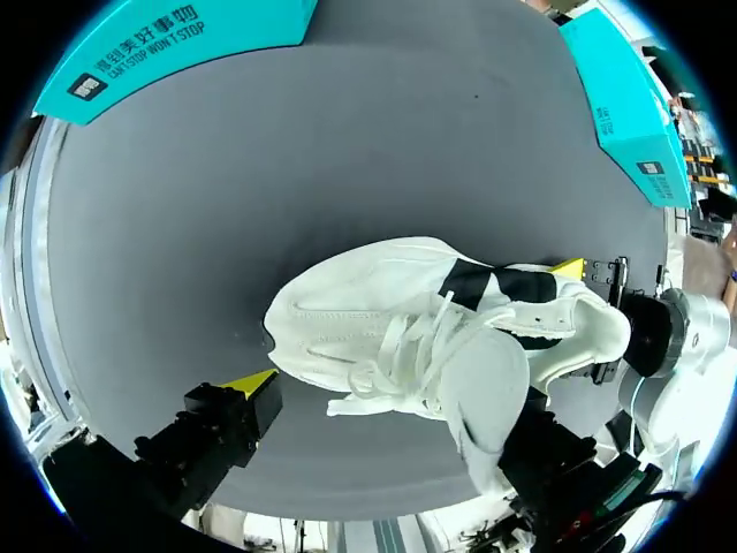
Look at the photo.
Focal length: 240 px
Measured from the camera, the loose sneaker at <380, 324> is 136 millimetres away.
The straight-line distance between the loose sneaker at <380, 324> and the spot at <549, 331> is 108 millimetres.
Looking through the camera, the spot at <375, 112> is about 164 millimetres away.
